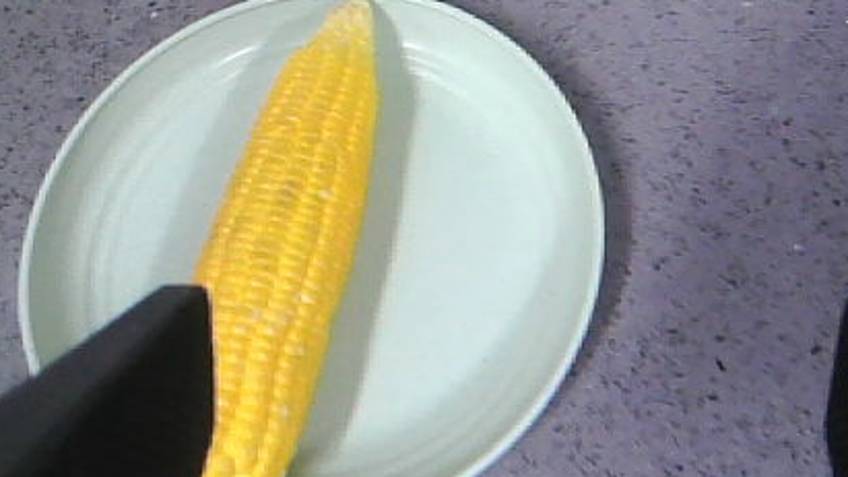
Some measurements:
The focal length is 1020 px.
If you pull the corn cob toward the centre of the photo, on which side of it are you, right or left?
Answer:
Right
Poking the corn cob so it moves away from the image's vertical centre line: left or right side?
Answer:
Right
